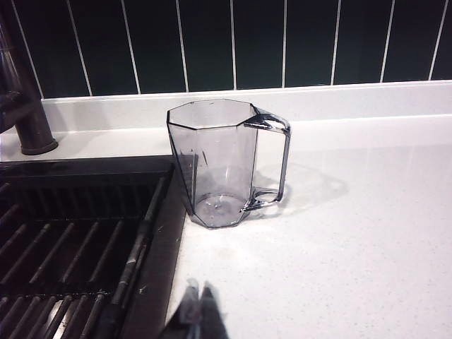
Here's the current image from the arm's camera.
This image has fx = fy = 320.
Tell the distance of the fingers tips to the ribbed black rack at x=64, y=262. (Unit: centimetres)
Answer:
32.2 centimetres
Tell the distance of the fingers tips to the mug. (Unit: centimetres)
Answer:
17.3 centimetres
